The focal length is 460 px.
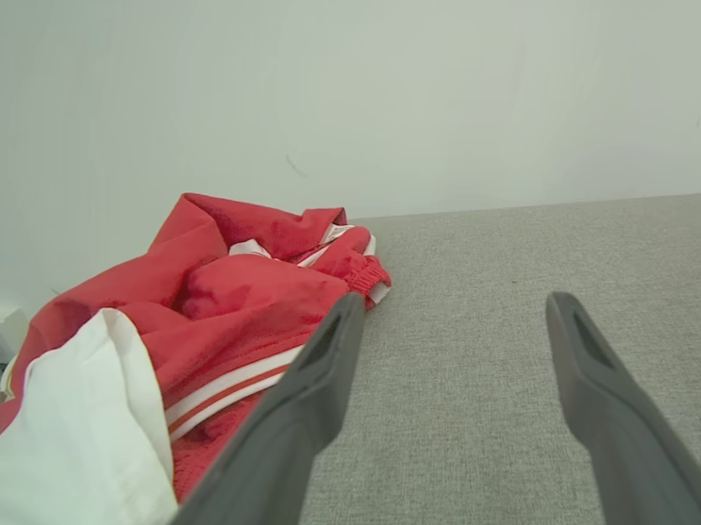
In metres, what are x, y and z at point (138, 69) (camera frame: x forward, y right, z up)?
(0.626, -0.263, 0.243)

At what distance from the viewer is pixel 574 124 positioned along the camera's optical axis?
528mm

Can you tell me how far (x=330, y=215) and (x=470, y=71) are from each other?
0.286 meters

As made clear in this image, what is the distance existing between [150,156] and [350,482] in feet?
1.941

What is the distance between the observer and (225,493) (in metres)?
0.067

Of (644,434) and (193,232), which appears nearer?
(644,434)

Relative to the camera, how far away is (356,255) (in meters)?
0.313

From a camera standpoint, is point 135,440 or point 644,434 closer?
point 644,434

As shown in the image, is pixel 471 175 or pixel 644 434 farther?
pixel 471 175

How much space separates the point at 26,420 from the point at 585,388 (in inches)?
8.88

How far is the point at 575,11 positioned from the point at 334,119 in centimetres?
31.3

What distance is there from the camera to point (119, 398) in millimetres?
203

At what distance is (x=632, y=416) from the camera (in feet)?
0.209

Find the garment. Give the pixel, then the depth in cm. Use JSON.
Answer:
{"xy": [242, 303], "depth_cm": 25.1}

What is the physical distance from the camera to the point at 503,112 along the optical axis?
0.542 metres

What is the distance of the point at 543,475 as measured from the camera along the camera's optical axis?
18.1 centimetres

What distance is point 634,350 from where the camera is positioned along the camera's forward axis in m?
0.219

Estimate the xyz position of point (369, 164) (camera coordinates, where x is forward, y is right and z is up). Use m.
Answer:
(0.611, 0.023, 0.130)
